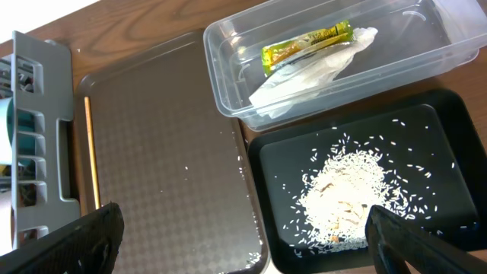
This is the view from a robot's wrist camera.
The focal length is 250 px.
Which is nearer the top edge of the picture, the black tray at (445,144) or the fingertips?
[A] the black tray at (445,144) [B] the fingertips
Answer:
[A]
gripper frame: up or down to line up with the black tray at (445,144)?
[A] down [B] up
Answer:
[A]
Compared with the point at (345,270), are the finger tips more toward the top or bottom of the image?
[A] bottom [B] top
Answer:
[B]
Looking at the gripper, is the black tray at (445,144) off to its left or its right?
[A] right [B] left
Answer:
[A]
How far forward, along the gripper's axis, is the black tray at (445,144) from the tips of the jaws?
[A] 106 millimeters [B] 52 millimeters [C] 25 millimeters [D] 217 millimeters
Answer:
[D]
